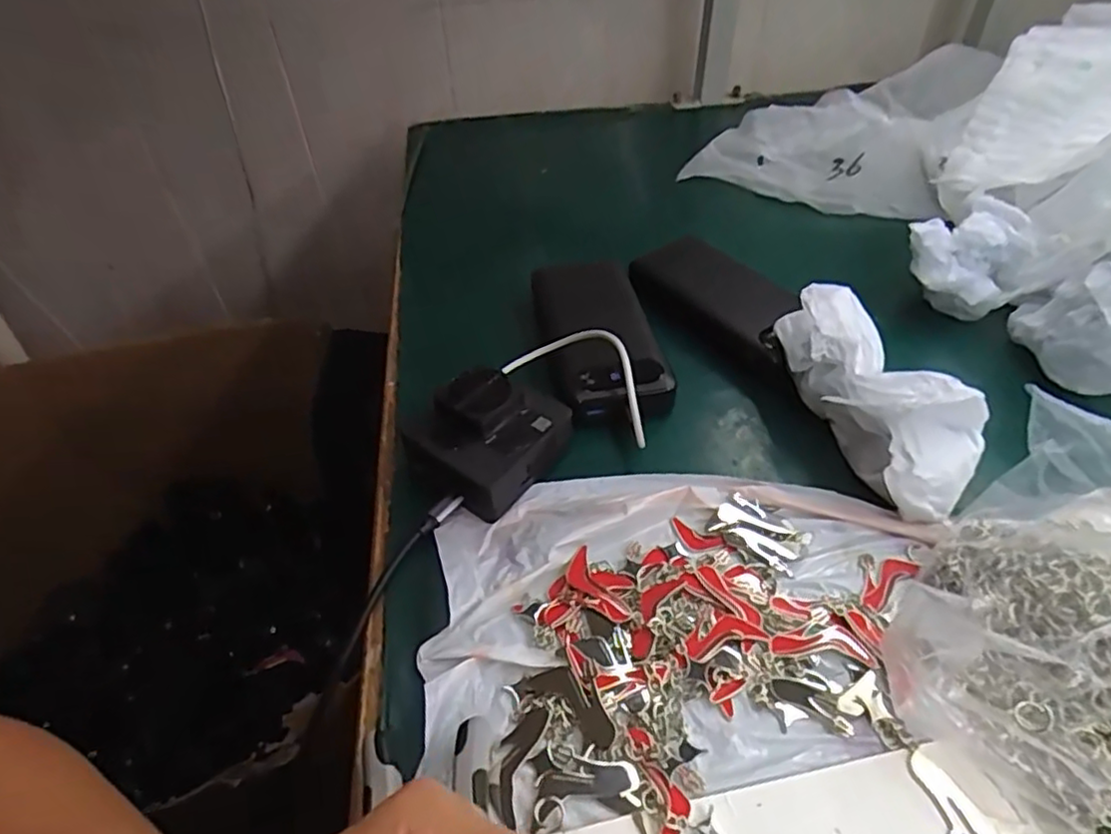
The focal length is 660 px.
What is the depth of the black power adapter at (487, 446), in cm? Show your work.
Edge pixels: (527, 386), (441, 492)
Actual span ≈ 8.0 cm
Apparent span = √((527 − 441)² + (492 − 386)²) = 136 px
Depth = focal length × actual span ÷ apparent span = 660 × 8.0 ÷ 136 = 38.8 cm
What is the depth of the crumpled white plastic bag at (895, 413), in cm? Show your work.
Edge pixels: (774, 323), (971, 478)
Actual span ≈ 14.5 cm
Apparent span = √((971 − 774)² + (478 − 323)²) = 251 px
Depth = focal length × actual span ÷ apparent span = 660 × 14.5 ÷ 251 = 38.1 cm
